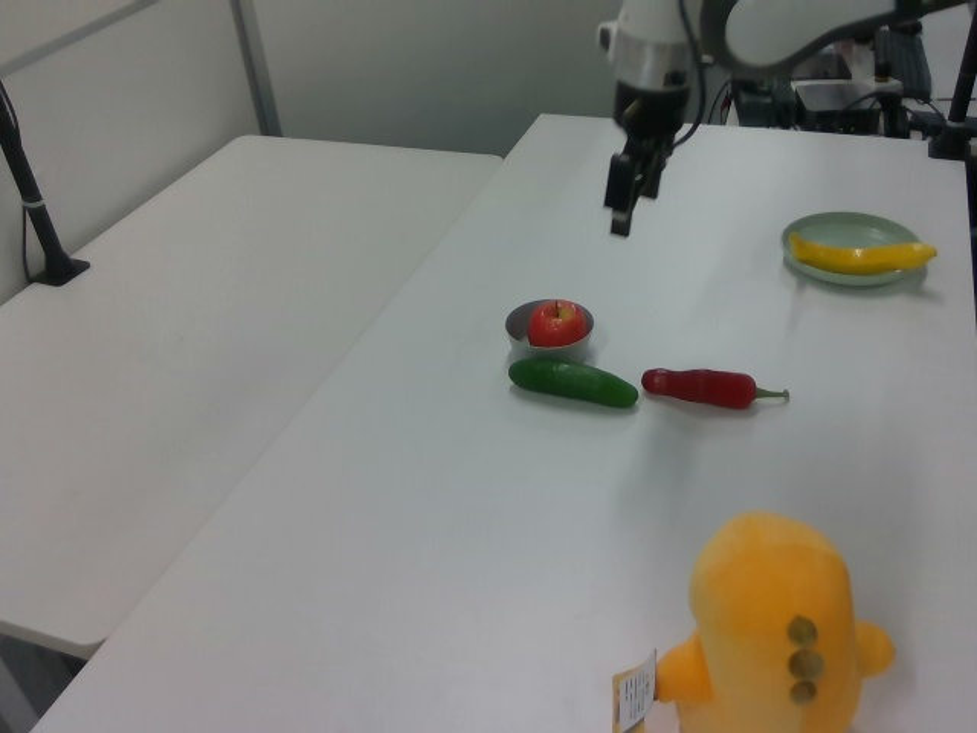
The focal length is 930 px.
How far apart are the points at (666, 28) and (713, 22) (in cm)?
9.1
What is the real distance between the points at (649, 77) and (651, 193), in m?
0.197
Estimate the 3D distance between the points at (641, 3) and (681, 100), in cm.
11.1
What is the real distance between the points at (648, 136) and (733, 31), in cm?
18.7
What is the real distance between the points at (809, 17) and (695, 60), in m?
0.157
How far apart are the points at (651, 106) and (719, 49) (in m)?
0.137
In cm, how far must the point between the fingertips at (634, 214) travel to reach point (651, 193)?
4.4
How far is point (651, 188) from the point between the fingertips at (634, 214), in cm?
4.5
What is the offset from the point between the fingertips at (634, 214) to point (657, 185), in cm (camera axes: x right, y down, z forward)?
2.9, -3.6, 1.4
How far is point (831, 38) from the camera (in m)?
0.784
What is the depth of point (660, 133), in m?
0.958
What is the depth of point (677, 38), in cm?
88.5
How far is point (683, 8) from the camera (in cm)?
86.9
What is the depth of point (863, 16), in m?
0.768
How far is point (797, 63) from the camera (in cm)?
80.4
